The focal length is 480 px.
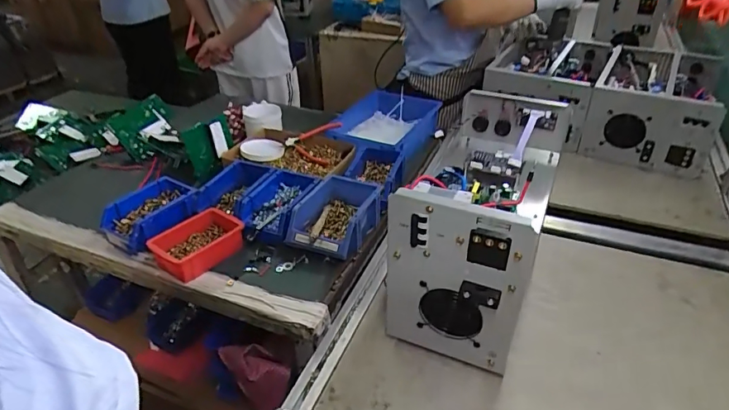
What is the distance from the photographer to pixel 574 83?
109.8 cm

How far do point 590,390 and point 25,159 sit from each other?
52.64 inches

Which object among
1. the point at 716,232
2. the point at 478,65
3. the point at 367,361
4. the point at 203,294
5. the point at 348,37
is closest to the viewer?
the point at 367,361

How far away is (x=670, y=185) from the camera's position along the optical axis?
3.545ft

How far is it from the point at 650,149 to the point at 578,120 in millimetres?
172

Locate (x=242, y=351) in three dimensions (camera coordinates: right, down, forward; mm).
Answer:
(-228, 274, 889)

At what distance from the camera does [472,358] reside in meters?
0.680

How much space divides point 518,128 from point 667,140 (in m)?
0.492

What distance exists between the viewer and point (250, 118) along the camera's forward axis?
121.5 centimetres

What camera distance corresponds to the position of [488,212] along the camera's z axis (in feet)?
1.783

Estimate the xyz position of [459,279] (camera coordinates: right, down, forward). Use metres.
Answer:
(0.121, 0.096, 0.608)

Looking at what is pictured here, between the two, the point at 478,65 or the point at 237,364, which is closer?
the point at 237,364

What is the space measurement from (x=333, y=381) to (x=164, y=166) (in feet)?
2.259

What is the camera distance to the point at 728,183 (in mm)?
1013

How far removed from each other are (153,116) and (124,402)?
1102 mm

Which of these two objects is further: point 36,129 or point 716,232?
point 36,129

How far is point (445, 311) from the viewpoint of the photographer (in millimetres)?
647

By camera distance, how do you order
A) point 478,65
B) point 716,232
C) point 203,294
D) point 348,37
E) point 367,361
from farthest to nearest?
point 348,37
point 478,65
point 716,232
point 203,294
point 367,361

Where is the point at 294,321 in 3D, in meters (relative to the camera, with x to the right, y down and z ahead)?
(-0.109, 0.183, 0.745)

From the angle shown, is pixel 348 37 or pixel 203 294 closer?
pixel 203 294

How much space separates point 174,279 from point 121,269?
0.115 meters

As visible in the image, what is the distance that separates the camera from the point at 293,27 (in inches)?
99.24

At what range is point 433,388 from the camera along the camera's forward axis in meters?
0.674
